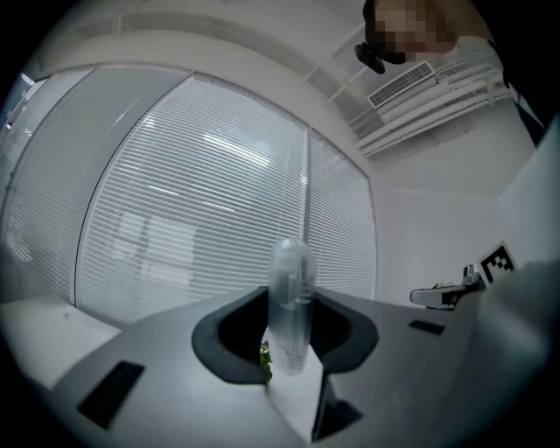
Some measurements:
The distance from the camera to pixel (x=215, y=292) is 0.459 m.
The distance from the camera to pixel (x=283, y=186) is 0.728 m.
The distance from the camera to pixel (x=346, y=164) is 1.210 m.
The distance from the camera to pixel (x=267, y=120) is 0.754 m.
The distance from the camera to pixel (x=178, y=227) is 0.427 m.
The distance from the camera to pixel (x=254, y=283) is 0.551 m.
